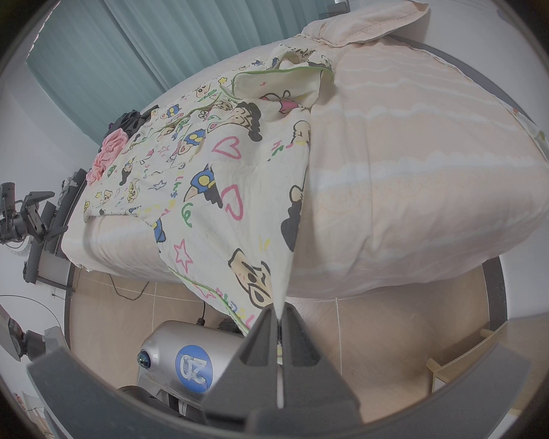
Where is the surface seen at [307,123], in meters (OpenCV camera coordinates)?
(0.029, -0.085, 0.125)

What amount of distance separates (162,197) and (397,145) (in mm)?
229

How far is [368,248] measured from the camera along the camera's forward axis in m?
0.107

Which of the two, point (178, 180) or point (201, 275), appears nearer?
point (201, 275)

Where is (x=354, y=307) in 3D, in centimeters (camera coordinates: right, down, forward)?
(24.3, 26.6, 40.2)

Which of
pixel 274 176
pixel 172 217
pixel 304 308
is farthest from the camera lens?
pixel 304 308

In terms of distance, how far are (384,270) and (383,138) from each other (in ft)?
0.397

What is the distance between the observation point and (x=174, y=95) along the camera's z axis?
1.862ft

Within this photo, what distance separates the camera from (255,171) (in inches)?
4.24

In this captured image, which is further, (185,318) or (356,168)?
(185,318)

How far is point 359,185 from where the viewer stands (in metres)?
0.101

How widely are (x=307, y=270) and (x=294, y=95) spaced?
0.178 m

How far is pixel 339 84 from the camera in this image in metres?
0.164

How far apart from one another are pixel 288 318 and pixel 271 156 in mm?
99

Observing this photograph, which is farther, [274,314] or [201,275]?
[201,275]

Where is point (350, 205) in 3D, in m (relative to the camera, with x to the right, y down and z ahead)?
(0.052, -0.010, 0.101)

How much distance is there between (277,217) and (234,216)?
2.9 centimetres

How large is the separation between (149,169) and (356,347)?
638 millimetres

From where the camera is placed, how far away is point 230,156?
104 mm

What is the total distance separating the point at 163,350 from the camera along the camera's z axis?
0.230m

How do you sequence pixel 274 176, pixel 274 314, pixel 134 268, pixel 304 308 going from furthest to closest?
pixel 304 308 → pixel 134 268 → pixel 274 176 → pixel 274 314

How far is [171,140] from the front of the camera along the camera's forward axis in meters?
0.212

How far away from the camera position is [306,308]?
44.1cm
